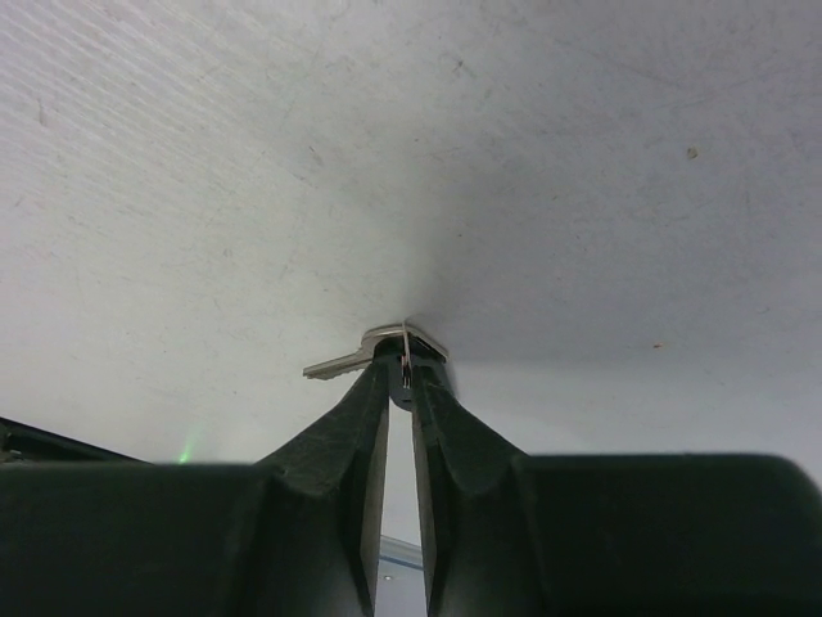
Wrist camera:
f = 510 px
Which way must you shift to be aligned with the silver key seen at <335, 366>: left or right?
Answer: Left.
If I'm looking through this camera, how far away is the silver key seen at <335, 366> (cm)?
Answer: 17.0 cm.
